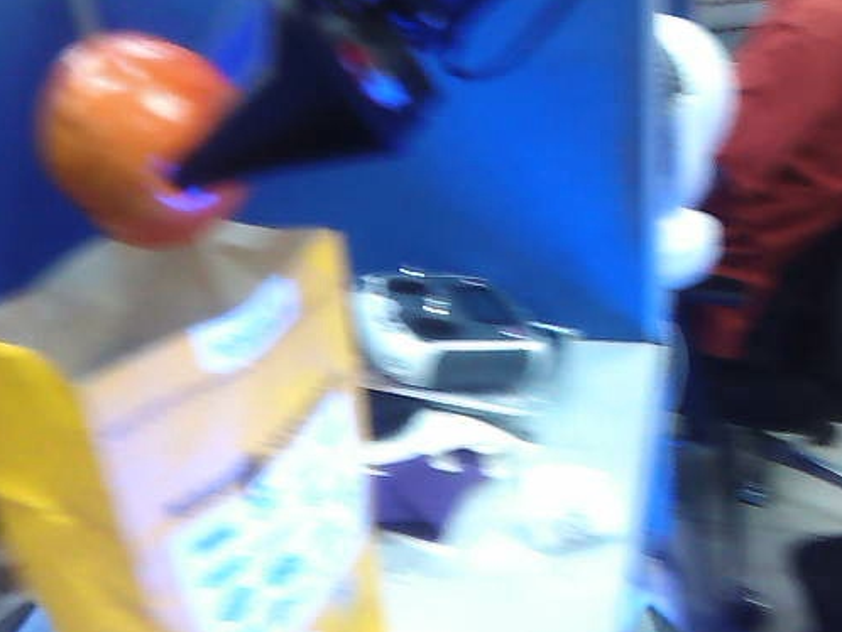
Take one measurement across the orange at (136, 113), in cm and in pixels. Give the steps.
Physical size ≈ 7.9 cm
Endpoints: (132, 33), (144, 247)
Size in the image = √((144 − 132)² + (247 − 33)²) = 214 px
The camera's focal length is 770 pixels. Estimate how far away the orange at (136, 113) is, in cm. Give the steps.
Depth = focal length × physical size ÷ size in the image = 770 × 7.9 ÷ 214 = 28.4 cm
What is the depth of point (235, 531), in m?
0.330
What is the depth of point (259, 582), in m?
0.347
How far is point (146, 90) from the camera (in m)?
0.272
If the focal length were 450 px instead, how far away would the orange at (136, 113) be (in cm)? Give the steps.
Depth = focal length × physical size ÷ size in the image = 450 × 7.9 ÷ 214 = 16.6 cm
